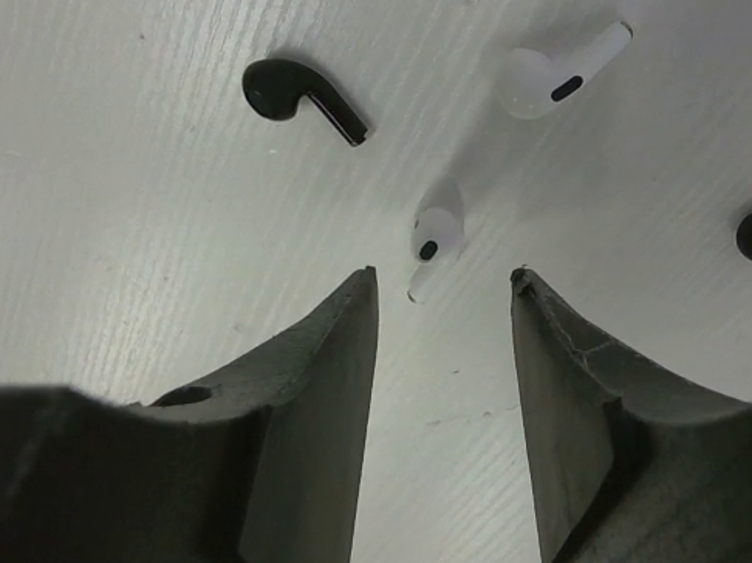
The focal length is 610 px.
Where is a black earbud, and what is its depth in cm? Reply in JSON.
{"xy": [274, 82], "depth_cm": 14.2}
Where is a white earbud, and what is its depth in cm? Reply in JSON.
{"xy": [536, 82], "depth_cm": 13.9}
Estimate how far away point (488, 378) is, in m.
0.193
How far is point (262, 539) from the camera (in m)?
0.063
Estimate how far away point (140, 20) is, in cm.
14.7
